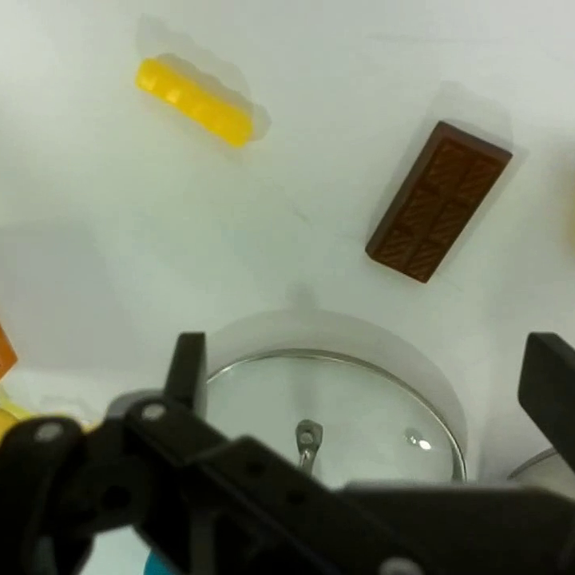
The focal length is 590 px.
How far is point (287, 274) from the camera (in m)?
0.295
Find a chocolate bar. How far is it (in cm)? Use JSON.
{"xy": [461, 164], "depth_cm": 24.1}
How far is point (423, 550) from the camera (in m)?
0.075
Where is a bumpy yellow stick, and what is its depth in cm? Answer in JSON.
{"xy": [216, 114], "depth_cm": 25.3}
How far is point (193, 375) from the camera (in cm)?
13.2
